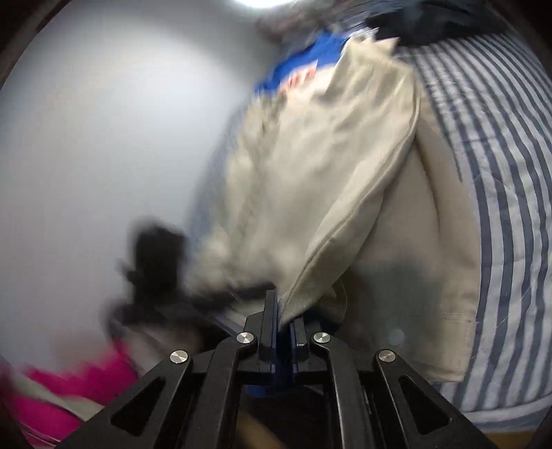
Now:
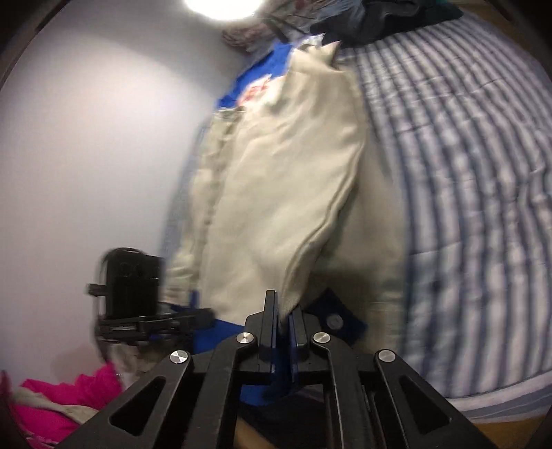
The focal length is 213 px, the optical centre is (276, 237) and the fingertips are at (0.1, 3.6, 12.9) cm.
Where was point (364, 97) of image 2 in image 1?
[431, 98]
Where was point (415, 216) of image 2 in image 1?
[486, 228]
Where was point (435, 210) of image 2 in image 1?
[503, 224]
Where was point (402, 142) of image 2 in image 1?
[472, 151]
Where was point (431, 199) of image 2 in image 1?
[500, 213]
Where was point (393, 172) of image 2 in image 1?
[465, 179]
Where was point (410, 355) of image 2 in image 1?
[475, 368]
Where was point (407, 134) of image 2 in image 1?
[476, 144]
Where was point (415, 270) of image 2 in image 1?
[486, 283]
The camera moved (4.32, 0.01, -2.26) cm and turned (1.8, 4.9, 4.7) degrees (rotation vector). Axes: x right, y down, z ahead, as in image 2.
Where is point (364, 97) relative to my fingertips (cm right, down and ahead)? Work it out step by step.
Same point in image 1: (431, 98)
Lens distortion: too large to triangulate
Depth ~ 20.7 cm
Right of the camera ~ 11.1 cm
Down from the camera ~ -17.5 cm
Offset = (right, down, depth) - fingertips = (11.1, -17.5, 20.7) - (0.1, 3.6, 12.9) = (11.0, -21.1, 7.8) cm
Between the fingers? no
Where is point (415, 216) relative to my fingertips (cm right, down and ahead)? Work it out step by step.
Same point in image 1: (486, 228)
Lens distortion: too large to triangulate
Depth ~ 13.3 cm
Right of the camera ~ 10.4 cm
Down from the camera ~ -1.6 cm
Offset = (right, down, depth) - fingertips = (10.4, -1.6, 13.3) - (0.1, 3.6, 12.9) = (10.3, -5.2, 0.4) cm
Between the fingers? no
